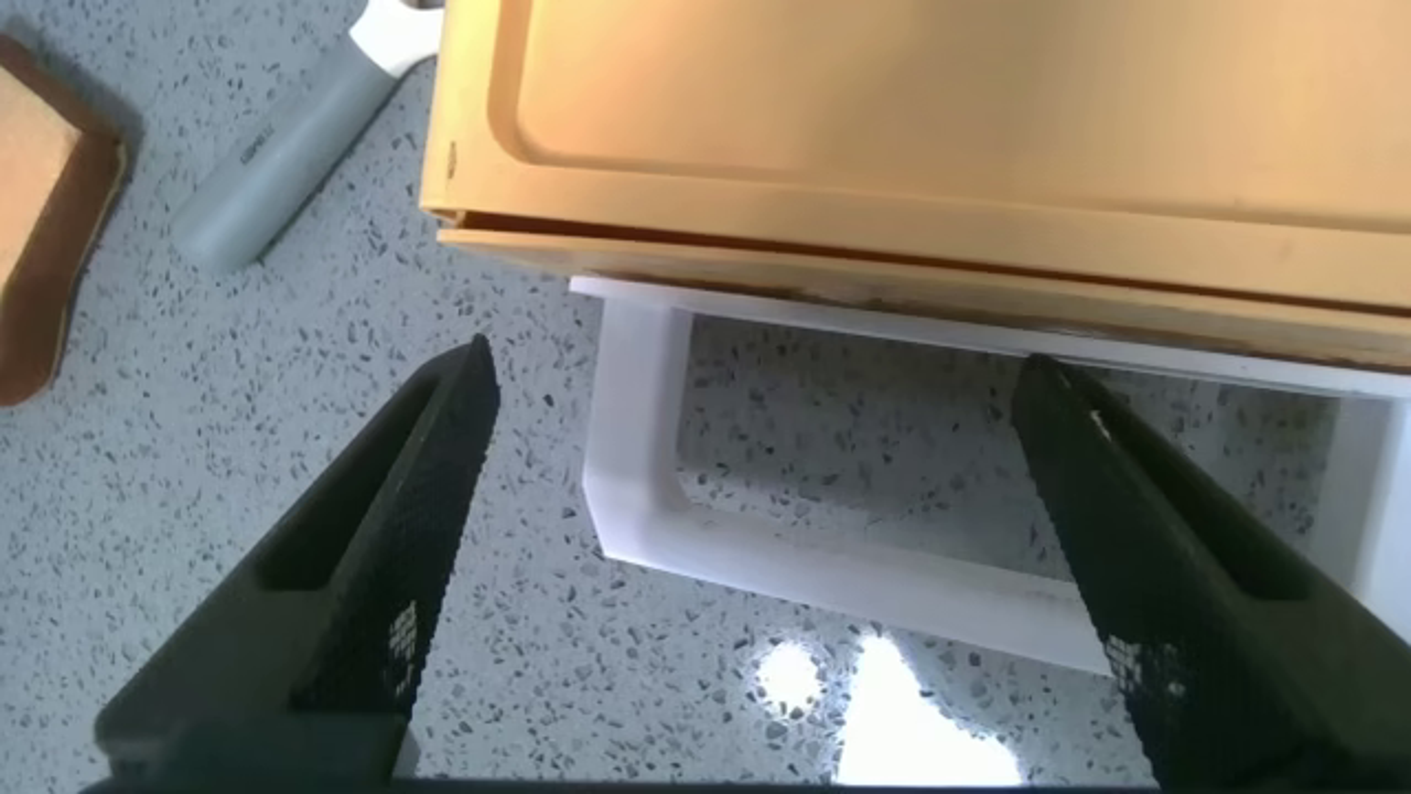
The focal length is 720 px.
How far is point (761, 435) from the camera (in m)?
0.179
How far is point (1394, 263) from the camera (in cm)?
7.8
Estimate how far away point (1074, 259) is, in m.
0.087
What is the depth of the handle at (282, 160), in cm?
20.1
